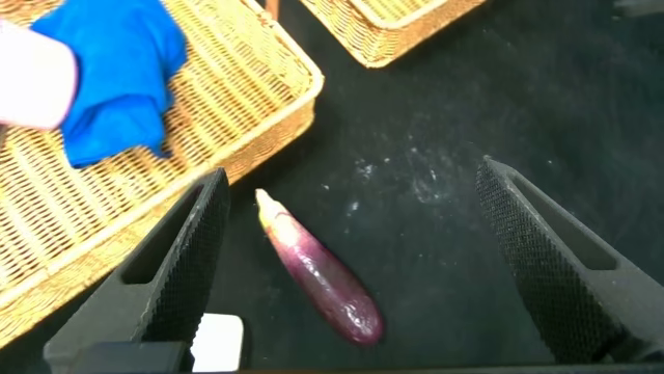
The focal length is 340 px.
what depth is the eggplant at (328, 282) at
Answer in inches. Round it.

Roughly 11 in.

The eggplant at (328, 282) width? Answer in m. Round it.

0.04 m or so.

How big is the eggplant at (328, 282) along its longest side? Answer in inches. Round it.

Somewhere around 6 in.

